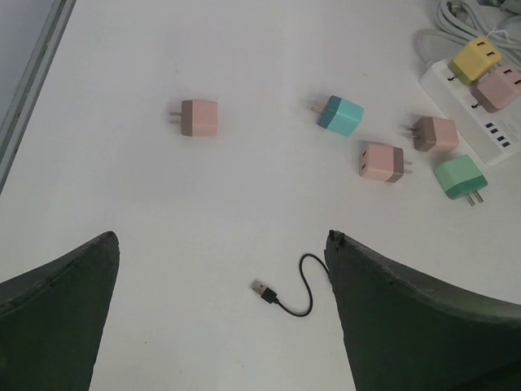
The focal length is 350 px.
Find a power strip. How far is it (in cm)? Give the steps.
Position in the image: (496, 138)
Edge pixels: (434, 64), (510, 155)
Apparent span = √((510 - 434)² + (155 - 64)²) = 119 px
Real span ≈ 15.5 cm
Depth = focal length × real span / apparent span = 350 × 15.5 / 119 = 45.6 cm
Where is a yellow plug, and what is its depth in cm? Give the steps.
Position in the image: (479, 56)
Edge pixels: (463, 49), (486, 72)
Apparent span = √((486 - 463)² + (72 - 49)²) = 33 px
Real span ≈ 4.1 cm
Depth = focal length × real span / apparent span = 350 × 4.1 / 33 = 43.5 cm
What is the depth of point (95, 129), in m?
0.453
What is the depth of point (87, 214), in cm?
41.2
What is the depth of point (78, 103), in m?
0.466
